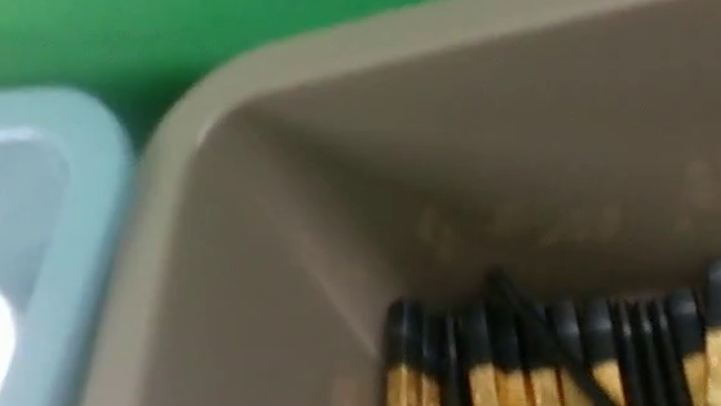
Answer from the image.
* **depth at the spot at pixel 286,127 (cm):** 24
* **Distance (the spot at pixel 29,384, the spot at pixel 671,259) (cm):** 14
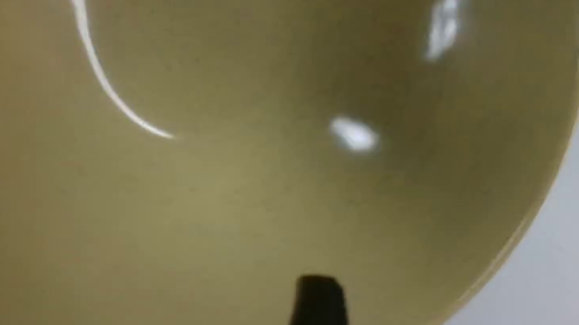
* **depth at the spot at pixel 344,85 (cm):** 27
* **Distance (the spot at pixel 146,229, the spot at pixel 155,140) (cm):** 4
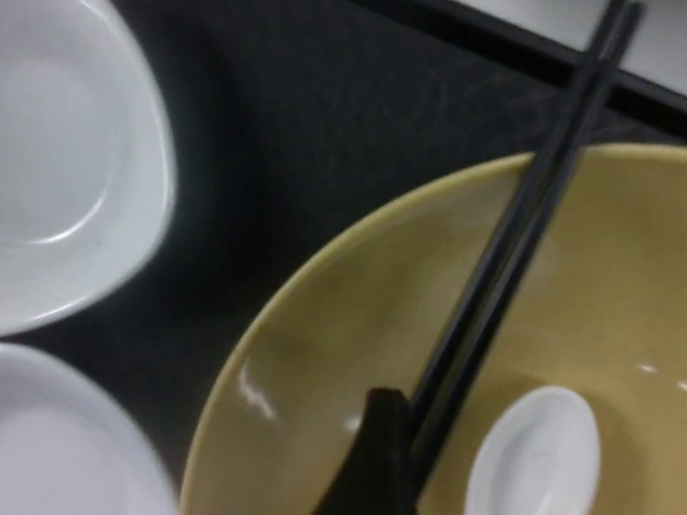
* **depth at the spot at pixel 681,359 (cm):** 20
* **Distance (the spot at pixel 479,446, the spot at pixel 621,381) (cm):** 5
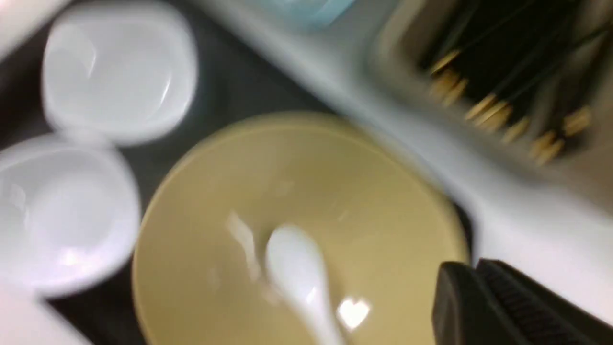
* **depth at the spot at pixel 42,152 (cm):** 35
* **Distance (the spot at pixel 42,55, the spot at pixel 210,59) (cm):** 14
